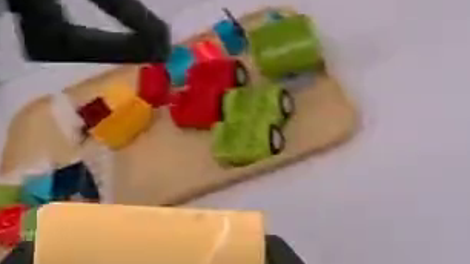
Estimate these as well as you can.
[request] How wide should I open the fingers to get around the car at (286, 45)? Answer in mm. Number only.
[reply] 66
